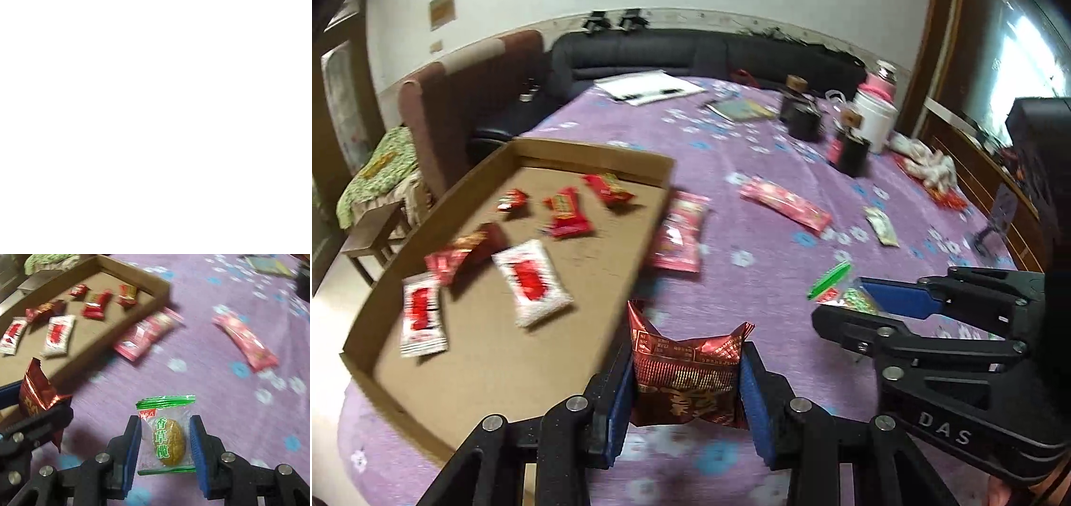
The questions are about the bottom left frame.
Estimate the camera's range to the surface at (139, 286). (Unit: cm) 28.9 centimetres.
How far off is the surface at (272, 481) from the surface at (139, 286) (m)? 0.312 metres.
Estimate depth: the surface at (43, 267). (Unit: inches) 61.1 inches.
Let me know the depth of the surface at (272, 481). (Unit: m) 0.063 metres.
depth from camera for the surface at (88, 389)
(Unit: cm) 20.6 centimetres.
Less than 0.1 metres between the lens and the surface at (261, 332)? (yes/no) No.
